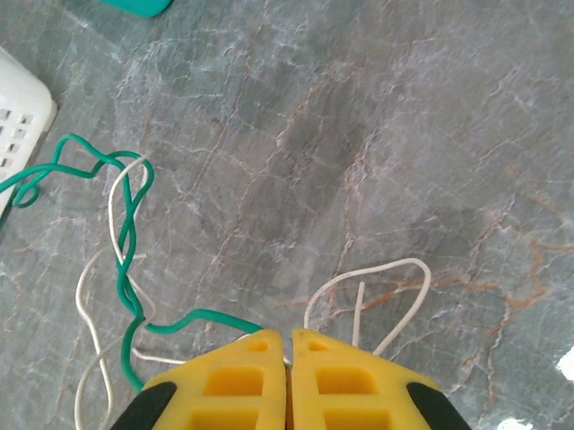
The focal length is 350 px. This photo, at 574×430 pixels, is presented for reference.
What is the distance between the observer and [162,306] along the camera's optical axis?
19.0cm

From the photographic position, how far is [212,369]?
0.07 m

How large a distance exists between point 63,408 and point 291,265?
0.592 feet

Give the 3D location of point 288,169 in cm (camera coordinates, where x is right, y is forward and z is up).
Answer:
(-0.1, 16.6, 2.0)

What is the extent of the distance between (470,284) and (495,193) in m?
0.04

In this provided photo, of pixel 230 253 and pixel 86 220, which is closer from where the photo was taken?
pixel 230 253

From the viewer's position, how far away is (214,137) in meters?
0.18

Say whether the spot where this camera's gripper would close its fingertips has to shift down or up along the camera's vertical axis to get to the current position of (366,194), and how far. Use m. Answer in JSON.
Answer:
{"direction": "up", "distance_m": 0.043}

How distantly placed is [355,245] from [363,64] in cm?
8.1

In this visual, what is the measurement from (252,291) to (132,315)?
0.08 m

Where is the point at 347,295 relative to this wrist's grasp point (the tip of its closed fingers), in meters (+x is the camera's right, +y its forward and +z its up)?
(0.024, 0.059, -0.001)

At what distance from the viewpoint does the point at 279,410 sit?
0.184 feet

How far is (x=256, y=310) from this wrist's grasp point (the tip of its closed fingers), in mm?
78

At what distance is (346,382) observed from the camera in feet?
0.24

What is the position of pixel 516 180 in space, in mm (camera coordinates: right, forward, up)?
(84, 130, 12)

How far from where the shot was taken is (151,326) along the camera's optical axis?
192 millimetres

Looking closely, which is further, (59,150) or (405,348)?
(59,150)

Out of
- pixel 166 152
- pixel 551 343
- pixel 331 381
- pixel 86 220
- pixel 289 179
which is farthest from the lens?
pixel 86 220

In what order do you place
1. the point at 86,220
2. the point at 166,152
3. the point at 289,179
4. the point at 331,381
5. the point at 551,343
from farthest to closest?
the point at 86,220 → the point at 166,152 → the point at 289,179 → the point at 551,343 → the point at 331,381

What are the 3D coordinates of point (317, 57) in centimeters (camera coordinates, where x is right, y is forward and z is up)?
(1.3, 16.4, 7.2)

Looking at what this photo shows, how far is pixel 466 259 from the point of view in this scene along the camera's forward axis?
0.14 meters

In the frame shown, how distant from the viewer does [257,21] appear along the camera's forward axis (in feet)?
0.58

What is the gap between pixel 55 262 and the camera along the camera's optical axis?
0.743ft

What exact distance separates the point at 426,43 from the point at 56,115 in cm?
23.1

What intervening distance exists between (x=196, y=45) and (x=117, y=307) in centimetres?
15.6

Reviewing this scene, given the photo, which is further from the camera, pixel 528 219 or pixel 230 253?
pixel 230 253

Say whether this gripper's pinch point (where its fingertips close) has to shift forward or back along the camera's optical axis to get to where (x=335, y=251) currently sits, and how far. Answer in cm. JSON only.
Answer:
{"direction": "forward", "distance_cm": 6.2}
